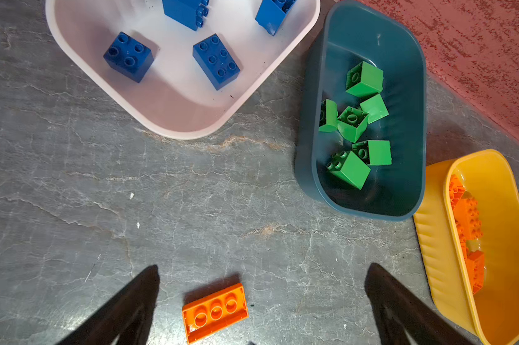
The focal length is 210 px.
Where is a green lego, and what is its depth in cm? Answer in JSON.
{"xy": [346, 166], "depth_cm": 26.7}
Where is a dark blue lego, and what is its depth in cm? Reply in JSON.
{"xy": [211, 54], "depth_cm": 23.4}
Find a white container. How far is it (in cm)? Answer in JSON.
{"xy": [99, 4], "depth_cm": 19.6}
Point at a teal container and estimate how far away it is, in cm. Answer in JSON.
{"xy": [361, 35], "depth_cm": 30.0}
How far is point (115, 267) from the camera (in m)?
0.207
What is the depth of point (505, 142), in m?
0.447
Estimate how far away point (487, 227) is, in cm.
36.2
